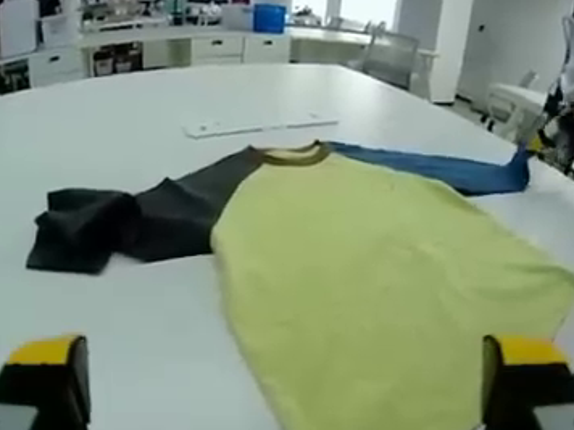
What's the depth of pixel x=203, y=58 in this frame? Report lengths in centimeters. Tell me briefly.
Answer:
The estimated depth of pixel x=203, y=58 from the camera is 221.0 centimeters.
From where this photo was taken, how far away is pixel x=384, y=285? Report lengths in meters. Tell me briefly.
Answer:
Pixel x=384, y=285 sits 0.292 meters from the camera.
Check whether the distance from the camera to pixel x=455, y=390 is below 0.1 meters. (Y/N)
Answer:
N
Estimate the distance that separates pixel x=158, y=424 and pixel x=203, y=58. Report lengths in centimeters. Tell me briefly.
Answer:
The actual distance between pixel x=158, y=424 and pixel x=203, y=58 is close to 244.4 centimeters.
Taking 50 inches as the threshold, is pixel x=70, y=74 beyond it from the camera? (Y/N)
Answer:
Y
